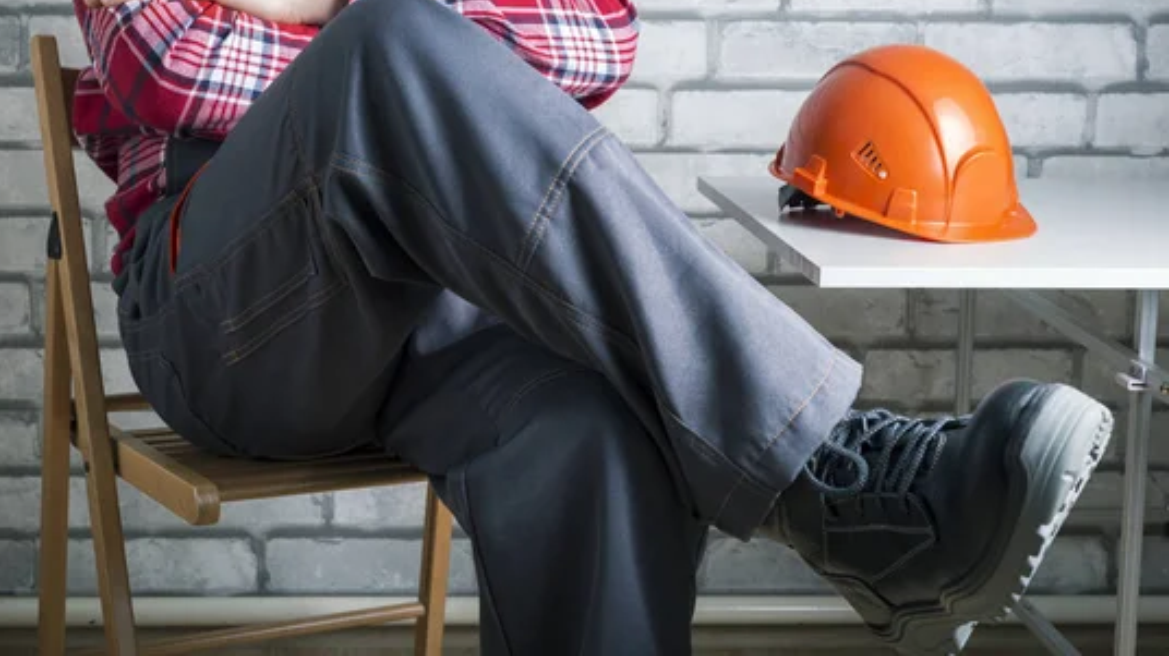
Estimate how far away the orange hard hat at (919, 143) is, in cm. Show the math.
Endpoints: (769, 166), (1014, 166)
True span ≈ 25.2 cm
Span in pixels = 1014 − 769 = 245 px
Focal length ≈ 3140 px
Distance = focal length × true span ÷ span in pixels = 3140 × 25.2 ÷ 245 = 323.0 cm
